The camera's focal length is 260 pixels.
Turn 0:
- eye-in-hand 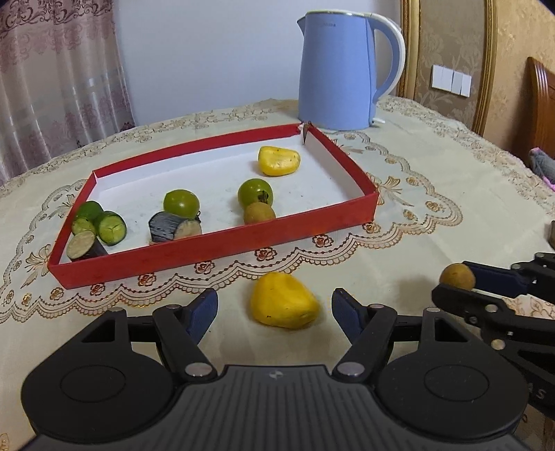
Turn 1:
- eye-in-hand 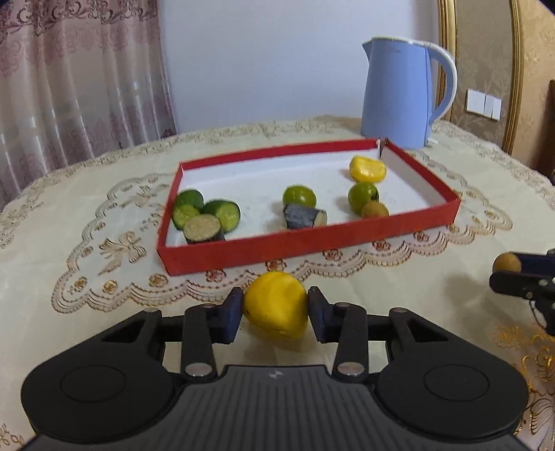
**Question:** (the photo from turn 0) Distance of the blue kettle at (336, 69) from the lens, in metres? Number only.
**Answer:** 0.376

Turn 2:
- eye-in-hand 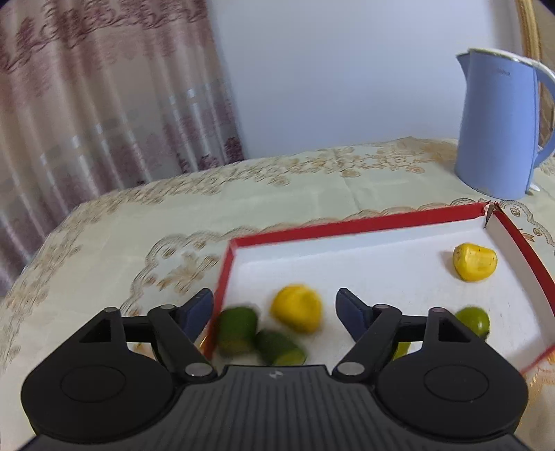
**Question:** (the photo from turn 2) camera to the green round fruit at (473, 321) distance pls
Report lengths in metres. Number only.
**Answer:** 0.142

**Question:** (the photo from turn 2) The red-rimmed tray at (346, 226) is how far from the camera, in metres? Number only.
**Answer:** 0.261

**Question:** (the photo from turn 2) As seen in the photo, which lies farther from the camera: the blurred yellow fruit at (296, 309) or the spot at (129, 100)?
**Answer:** spot at (129, 100)

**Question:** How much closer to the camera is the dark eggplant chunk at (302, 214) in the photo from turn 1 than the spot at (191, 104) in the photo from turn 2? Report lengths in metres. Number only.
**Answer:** 0.768

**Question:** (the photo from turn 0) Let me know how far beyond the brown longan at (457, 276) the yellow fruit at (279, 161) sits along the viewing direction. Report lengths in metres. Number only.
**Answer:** 0.159

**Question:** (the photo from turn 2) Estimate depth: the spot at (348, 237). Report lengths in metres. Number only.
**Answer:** 0.264

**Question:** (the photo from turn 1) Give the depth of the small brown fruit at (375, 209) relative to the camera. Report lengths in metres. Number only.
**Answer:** 0.237

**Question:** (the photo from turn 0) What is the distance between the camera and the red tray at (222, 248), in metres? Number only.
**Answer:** 0.206

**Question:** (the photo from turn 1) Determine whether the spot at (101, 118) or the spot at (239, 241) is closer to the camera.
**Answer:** spot at (239, 241)

